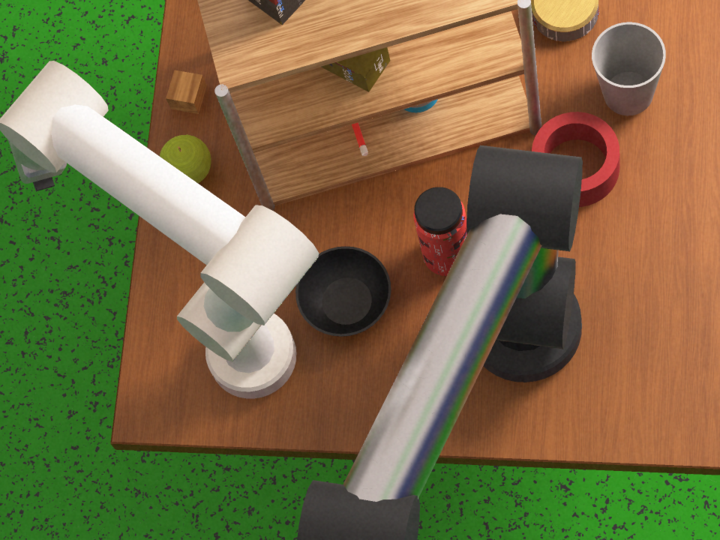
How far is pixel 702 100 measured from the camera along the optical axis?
2.587m

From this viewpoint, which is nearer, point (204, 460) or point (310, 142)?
point (310, 142)

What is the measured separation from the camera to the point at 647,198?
2.548 m

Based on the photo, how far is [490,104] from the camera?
8.551ft

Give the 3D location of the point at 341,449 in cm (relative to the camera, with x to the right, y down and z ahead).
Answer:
(-2.2, 21.4, 247.8)

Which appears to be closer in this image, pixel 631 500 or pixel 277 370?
pixel 277 370

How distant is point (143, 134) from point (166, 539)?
2.210 feet

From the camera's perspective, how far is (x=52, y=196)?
334.4 centimetres

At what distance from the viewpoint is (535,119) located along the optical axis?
2554 millimetres

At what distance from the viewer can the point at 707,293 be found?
249.5 centimetres

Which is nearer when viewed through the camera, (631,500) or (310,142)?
(310,142)

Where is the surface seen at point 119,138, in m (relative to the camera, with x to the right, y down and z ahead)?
(-0.249, -0.137, 2.160)

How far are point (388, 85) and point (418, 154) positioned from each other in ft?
0.533

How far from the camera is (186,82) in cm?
264.6

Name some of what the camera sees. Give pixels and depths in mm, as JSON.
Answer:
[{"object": "jar", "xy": [439, 227], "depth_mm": 2408}, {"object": "cup", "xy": [628, 66], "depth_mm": 2598}]

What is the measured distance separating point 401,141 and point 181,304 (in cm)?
34.2

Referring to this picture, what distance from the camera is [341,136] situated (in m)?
2.614

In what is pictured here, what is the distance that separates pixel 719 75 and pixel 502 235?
1.605ft
